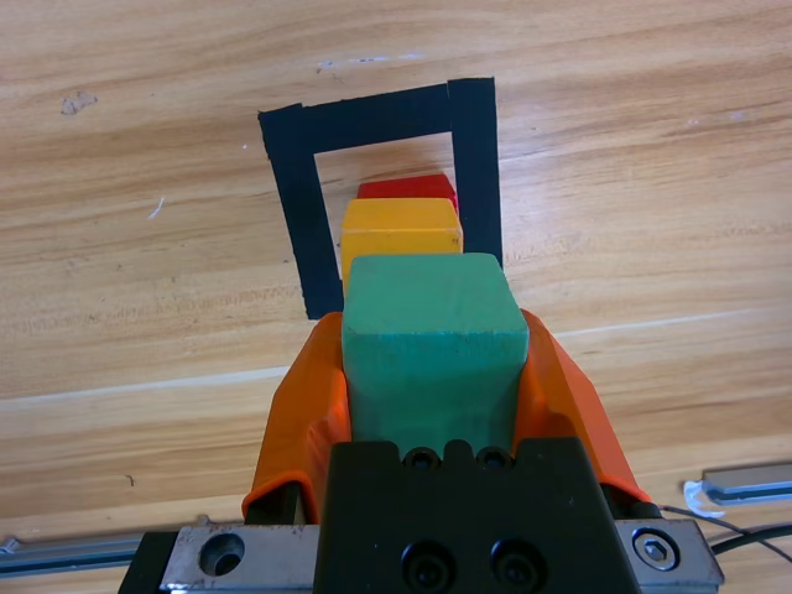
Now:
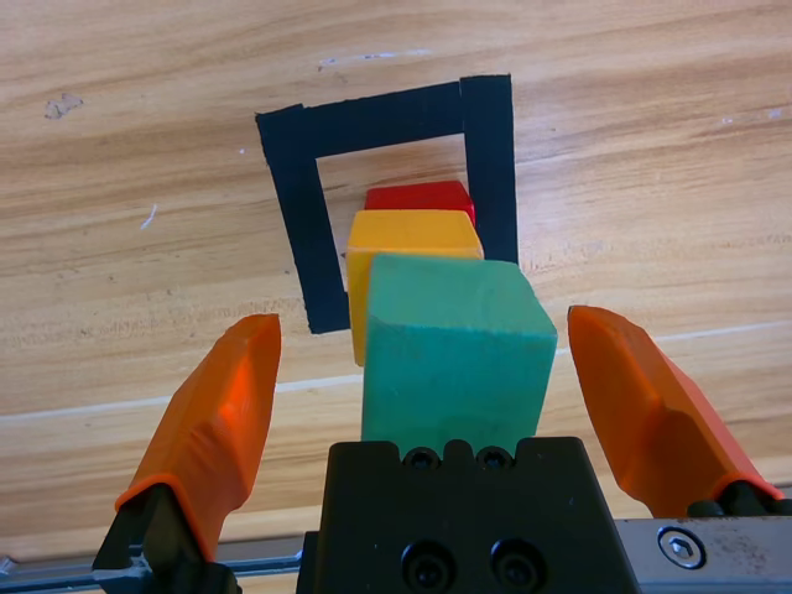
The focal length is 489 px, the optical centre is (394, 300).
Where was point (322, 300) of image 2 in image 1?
[318, 287]
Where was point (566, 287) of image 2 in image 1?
[547, 276]
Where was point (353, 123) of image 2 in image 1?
[348, 121]
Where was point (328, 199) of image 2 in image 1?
[325, 193]
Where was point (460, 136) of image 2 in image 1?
[448, 134]
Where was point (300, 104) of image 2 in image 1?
[299, 103]
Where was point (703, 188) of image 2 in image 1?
[672, 184]
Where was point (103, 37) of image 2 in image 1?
[117, 40]
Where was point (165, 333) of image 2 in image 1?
[169, 319]
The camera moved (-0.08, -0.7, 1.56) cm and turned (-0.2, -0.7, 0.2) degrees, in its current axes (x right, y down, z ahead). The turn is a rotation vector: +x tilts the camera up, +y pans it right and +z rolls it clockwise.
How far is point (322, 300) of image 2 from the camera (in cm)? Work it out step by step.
Same point in image 1: (318, 287)
Lens distortion: small
Corrected for the turn = (318, 287) rotated by (0.2, 0.7, -0.2) degrees = (324, 286)
Parallax in y = 286 - 300 = -14 px
Pixels from centre = 286 - 300 = -14 px
Depth = (focal length × move down - pixels from centre × move ahead) / parallax = (489 × (-0.7) - (-14) × 1.56) / (-14) = (-342.3 - (-21.84)) / (-14) = -320.46 / (-14) = 22.9 cm
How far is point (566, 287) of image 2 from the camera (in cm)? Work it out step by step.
Same point in image 1: (547, 276)
Lens distortion: small
Corrected for the turn = (547, 276) rotated by (0.2, 0.7, -0.2) degrees = (554, 274)
Parallax in y = 274 - 287 = -13 px
Pixels from centre = 274 - 300 = -26 px
Depth = (focal length × move down - pixels from centre × move ahead) / parallax = (489 × (-0.7) - (-26) × 1.56) / (-13) = (-342.3 - (-40.56)) / (-13) = -301.74 / (-13) = 23.2 cm
